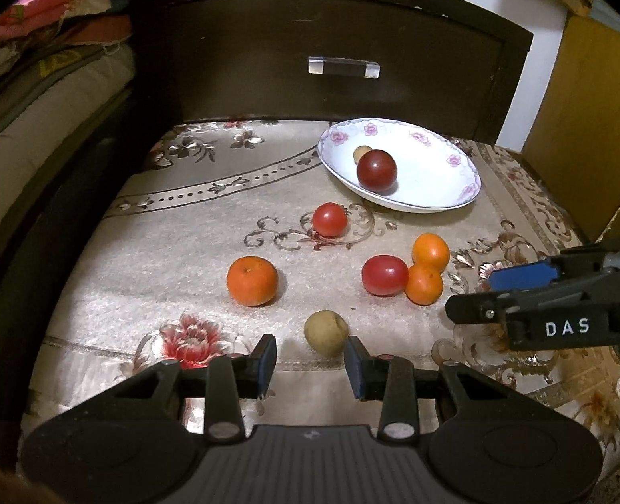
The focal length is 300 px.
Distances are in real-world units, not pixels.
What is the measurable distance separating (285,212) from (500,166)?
13.18 inches

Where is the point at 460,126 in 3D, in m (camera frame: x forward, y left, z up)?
(0.384, -0.227, 0.195)

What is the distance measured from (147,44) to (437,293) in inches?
17.23

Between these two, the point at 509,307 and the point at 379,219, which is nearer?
the point at 509,307

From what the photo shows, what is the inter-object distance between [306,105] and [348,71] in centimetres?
7.7

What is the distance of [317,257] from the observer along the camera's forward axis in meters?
0.24

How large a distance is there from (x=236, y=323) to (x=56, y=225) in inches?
7.53

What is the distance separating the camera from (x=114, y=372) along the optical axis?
6.04 inches

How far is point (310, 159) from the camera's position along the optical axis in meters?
0.33

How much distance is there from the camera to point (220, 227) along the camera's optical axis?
251 millimetres

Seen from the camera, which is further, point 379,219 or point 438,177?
point 438,177

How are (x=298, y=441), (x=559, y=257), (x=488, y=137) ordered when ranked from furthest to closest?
(x=488, y=137) → (x=559, y=257) → (x=298, y=441)

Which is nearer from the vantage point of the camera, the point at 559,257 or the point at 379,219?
the point at 559,257

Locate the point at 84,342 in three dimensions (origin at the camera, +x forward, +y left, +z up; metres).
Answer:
(0.162, 0.164, -0.062)

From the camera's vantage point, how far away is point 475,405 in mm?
61

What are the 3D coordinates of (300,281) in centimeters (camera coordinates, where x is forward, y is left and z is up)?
(21.9, 0.7, -2.2)

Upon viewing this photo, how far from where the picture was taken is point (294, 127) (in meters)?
0.37

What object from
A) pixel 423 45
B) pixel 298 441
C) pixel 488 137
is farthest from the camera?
pixel 488 137

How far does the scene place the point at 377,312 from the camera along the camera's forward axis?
20.5 centimetres

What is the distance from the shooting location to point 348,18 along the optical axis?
10.88 inches

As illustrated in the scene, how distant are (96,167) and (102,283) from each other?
0.473 ft

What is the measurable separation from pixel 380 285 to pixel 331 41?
0.30 meters

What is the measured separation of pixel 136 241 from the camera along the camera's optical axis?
0.761ft
